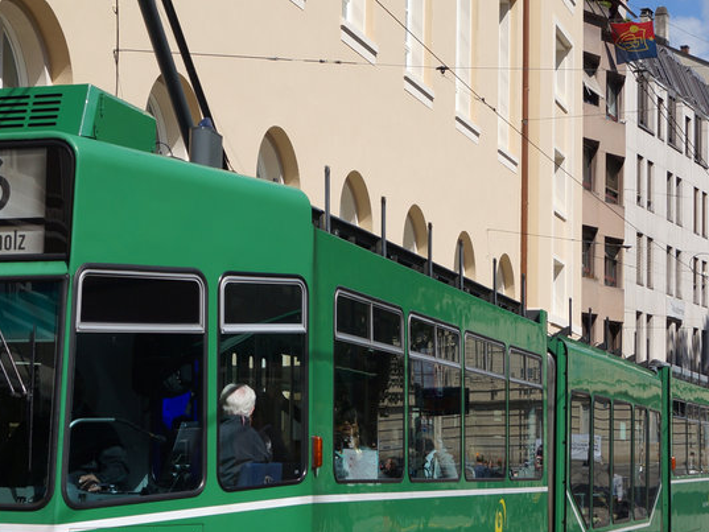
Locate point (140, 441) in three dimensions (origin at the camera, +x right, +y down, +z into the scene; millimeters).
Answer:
(-1050, 862, 7671)

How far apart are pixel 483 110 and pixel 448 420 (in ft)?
74.4

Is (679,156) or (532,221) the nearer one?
(532,221)

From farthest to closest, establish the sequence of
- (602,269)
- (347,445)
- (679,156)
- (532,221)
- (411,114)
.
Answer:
(679,156), (602,269), (532,221), (411,114), (347,445)

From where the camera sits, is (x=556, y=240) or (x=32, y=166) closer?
(x=32, y=166)

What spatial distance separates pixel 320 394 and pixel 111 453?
1.70 m

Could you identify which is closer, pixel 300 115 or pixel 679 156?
pixel 300 115

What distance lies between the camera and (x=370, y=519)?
31.8ft

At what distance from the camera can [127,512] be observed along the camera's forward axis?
297 inches

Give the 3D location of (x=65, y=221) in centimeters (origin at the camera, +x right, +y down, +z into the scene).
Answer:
(-139, -22, 754)

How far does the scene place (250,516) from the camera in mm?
8194

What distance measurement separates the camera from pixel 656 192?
2233 inches

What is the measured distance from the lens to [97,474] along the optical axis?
24.5ft

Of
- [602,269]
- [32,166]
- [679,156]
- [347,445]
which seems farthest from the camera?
[679,156]

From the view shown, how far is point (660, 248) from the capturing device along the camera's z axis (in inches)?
2239

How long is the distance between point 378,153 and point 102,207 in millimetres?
19244

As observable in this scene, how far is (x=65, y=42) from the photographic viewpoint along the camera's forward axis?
1702cm

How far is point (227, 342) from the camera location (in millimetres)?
8172

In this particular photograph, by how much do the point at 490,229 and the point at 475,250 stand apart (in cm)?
130

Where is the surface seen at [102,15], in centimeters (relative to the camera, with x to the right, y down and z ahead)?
(-284, -282, 1776)

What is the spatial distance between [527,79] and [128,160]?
2965cm

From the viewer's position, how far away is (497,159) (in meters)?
34.4

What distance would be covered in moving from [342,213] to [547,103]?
11977 millimetres
